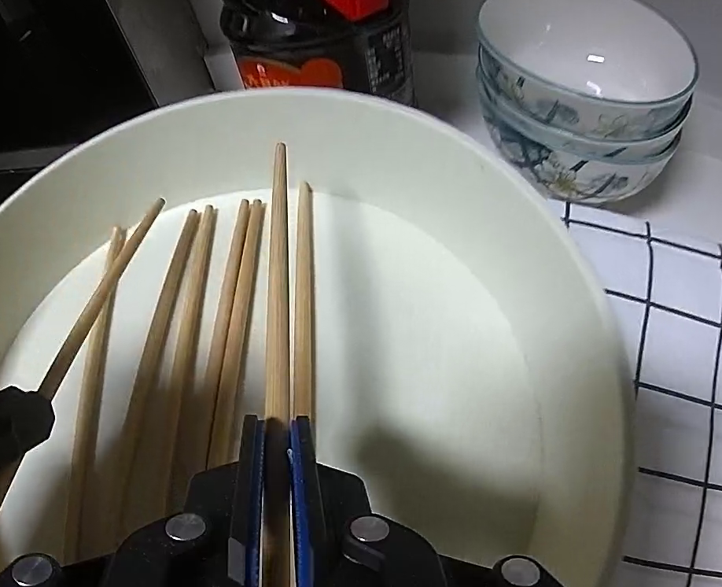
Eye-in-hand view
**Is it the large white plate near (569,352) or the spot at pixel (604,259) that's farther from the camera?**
In terms of distance to the camera, between the large white plate near (569,352) and the spot at pixel (604,259) the larger belongs to the spot at pixel (604,259).

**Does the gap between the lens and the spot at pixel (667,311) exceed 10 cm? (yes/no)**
Yes

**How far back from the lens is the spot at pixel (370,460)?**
The distance between the lens and the spot at pixel (370,460) is 17.3 cm.

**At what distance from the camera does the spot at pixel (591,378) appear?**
In this image, the depth of the spot at pixel (591,378) is roughly 13.6 cm.

